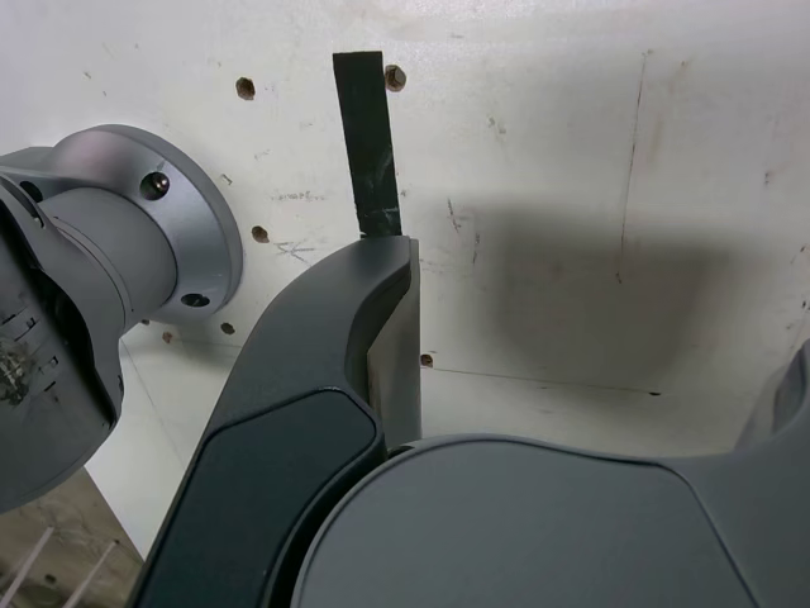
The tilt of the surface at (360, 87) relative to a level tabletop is 0 deg.
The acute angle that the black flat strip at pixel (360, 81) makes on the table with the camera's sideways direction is 84 deg.
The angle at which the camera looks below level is 53 deg.
